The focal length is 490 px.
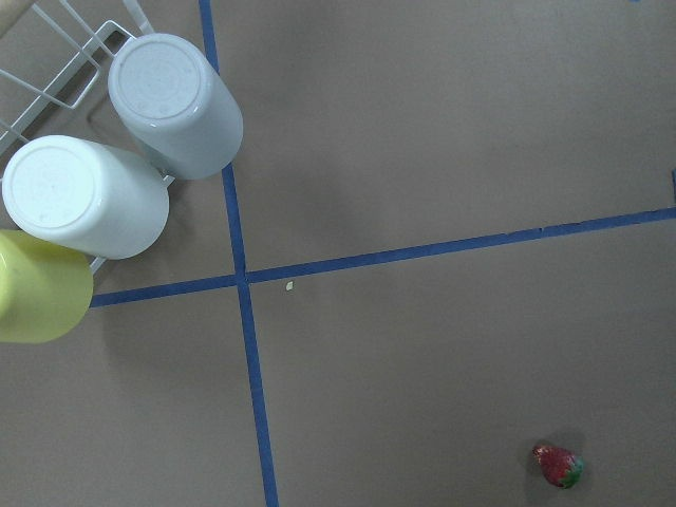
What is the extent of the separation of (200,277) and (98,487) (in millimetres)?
185

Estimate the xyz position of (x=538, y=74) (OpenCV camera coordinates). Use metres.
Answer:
(0.185, -0.169, 0.455)

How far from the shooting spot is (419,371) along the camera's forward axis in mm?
418

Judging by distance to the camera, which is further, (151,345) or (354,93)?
(354,93)

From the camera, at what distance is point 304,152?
43.3 centimetres

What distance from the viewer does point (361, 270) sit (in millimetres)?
425

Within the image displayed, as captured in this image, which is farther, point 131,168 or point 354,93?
point 354,93

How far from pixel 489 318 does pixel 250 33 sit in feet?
1.08

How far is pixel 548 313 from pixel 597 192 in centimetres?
12.0

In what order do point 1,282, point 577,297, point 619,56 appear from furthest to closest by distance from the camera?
point 619,56, point 577,297, point 1,282

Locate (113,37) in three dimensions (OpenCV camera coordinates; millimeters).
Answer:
(-197, -192, 429)

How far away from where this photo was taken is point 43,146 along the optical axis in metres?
0.26

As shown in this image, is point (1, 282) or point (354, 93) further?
point (354, 93)

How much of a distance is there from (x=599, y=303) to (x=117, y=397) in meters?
0.42

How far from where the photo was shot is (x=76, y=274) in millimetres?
316

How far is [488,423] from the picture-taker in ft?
1.37

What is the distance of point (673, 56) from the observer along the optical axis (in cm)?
46.6

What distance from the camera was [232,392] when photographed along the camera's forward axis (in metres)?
0.41

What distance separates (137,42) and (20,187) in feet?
0.33

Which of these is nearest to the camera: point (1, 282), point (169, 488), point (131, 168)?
point (1, 282)

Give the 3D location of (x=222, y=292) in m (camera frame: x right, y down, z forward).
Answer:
(-0.098, 0.030, 0.415)

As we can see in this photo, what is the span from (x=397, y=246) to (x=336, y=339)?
9.6cm

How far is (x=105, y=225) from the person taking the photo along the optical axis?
277 millimetres
